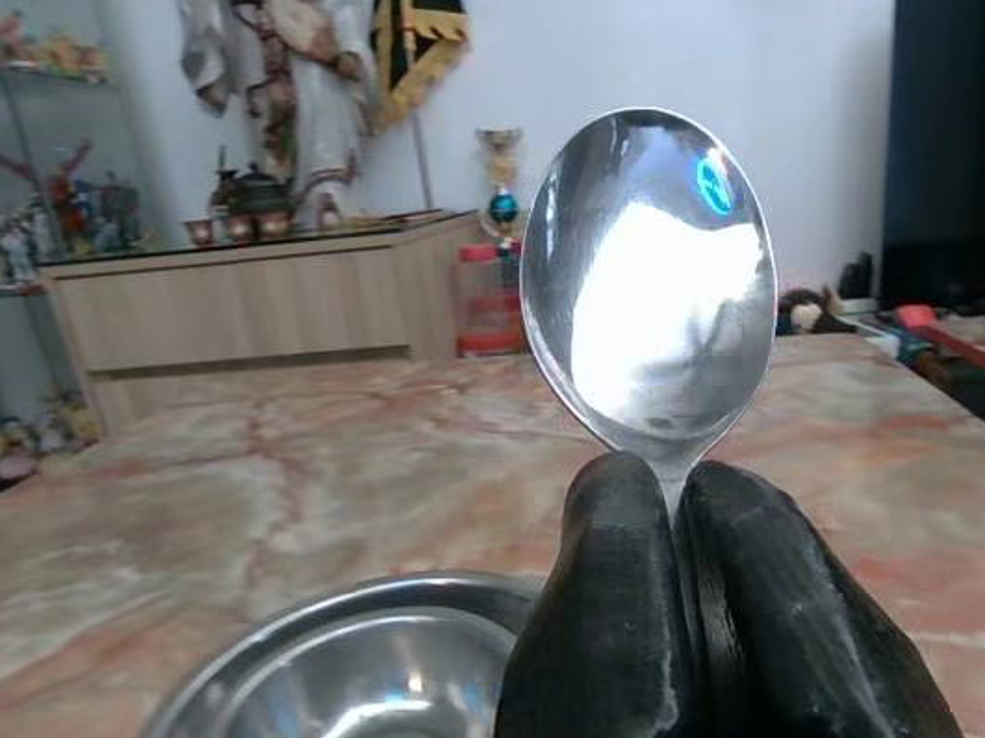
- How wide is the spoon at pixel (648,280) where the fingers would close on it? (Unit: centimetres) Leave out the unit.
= 5
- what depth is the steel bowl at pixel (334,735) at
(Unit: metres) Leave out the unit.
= 0.28
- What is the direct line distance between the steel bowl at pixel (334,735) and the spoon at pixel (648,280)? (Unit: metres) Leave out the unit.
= 0.24
